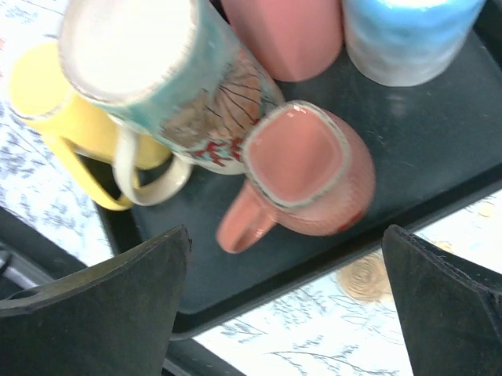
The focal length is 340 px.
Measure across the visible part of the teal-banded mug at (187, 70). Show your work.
Physical size ≈ 8.0 cm
Edge pixels: (105, 111), (242, 44)
Size in pixels = √((242 - 105)² + (111 - 44)²) = 153 px
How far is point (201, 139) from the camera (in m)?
0.197
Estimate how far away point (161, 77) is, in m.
0.145
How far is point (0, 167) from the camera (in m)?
0.337
